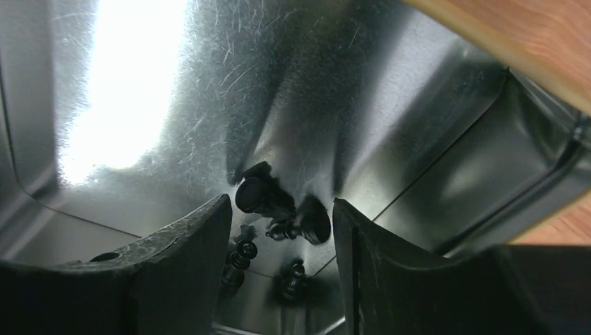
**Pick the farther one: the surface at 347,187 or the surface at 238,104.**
the surface at 347,187

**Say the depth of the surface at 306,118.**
about 13.1 centimetres

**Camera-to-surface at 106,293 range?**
about 5.1 centimetres

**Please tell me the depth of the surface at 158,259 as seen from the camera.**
about 7.2 centimetres

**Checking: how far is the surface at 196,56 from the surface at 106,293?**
about 9.2 centimetres

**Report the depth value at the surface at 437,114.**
about 12.5 centimetres

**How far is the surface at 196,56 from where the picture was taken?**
about 11.6 centimetres

